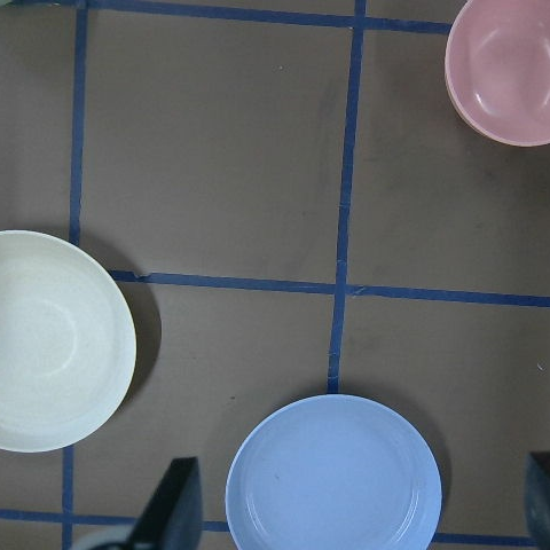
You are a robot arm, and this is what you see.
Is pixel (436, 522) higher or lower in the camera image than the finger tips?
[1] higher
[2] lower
2
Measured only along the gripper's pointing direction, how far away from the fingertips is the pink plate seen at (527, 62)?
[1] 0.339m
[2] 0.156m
1
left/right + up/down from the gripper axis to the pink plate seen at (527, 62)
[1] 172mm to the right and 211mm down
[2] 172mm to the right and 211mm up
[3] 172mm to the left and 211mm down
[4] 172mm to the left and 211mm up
2
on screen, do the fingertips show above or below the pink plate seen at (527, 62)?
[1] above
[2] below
2
